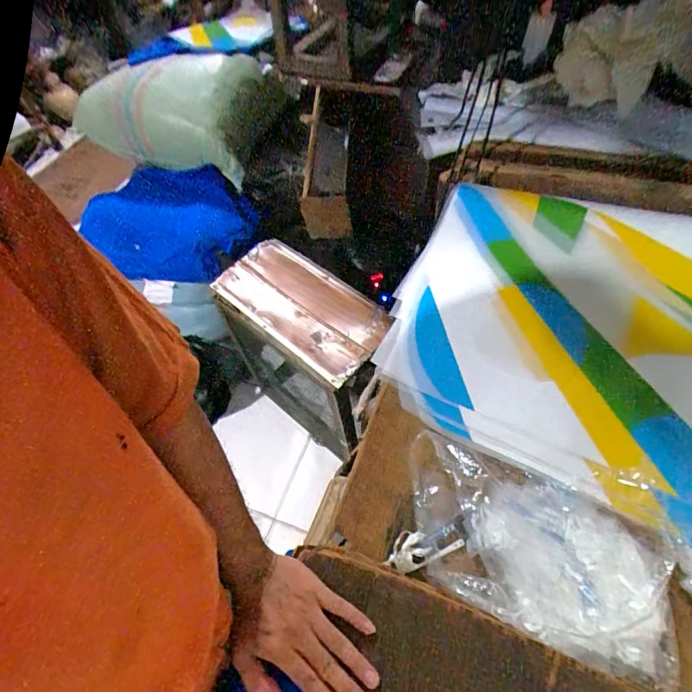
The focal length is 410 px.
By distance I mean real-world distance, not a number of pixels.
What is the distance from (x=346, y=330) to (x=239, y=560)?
604 mm

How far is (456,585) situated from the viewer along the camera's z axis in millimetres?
465

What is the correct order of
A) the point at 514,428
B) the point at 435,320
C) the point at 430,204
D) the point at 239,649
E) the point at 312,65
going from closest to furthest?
1. the point at 239,649
2. the point at 514,428
3. the point at 435,320
4. the point at 430,204
5. the point at 312,65

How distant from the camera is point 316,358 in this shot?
932mm

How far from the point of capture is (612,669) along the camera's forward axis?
436 mm

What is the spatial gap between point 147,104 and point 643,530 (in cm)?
150.6

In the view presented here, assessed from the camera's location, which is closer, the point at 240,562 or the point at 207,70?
the point at 240,562

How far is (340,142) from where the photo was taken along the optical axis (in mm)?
1326

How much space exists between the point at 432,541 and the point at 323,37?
1.41 metres

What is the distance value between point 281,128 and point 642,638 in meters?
1.46

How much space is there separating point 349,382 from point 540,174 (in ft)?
1.99

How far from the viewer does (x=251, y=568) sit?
44.1 cm

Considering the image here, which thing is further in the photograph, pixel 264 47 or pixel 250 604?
pixel 264 47

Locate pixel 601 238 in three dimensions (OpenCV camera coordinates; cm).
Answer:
(40.8, -17.2, 65.9)

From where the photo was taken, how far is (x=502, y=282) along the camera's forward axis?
70.5 centimetres

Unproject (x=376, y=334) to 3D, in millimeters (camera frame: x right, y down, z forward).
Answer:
(70, -26, 950)

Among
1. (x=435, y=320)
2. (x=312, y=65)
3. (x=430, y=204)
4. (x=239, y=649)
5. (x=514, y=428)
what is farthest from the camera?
(x=312, y=65)

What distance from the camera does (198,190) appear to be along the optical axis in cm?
126.6

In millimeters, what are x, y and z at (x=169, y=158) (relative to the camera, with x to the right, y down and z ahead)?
(-540, -573, 1265)

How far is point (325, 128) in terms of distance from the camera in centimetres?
133.1

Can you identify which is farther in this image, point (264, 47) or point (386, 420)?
point (264, 47)

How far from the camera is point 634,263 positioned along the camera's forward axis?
2.158 feet
